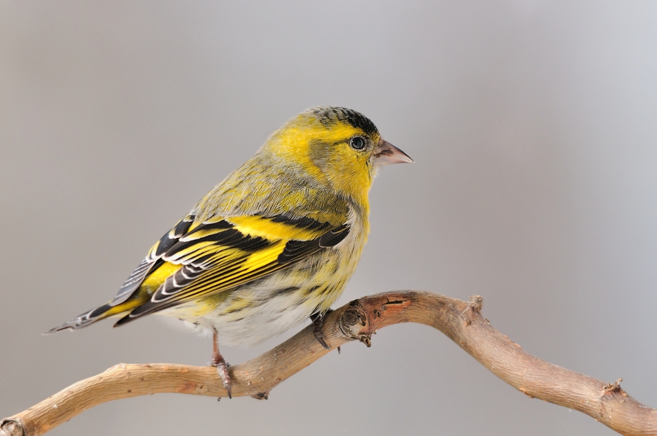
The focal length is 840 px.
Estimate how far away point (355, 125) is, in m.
0.252
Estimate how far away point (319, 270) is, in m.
0.231
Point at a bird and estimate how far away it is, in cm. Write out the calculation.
Pixel: (265, 238)
Edge pixels: (47, 332), (385, 140)
Size in pixels = sqrt((385 - 47)**2 + (332 - 140)**2) = 389 px
Real size ~ 10.8 cm
Depth = focal length * real size / size in pixels = 840 * 10.8 / 389 = 23.3 cm
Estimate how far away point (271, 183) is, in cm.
24.8
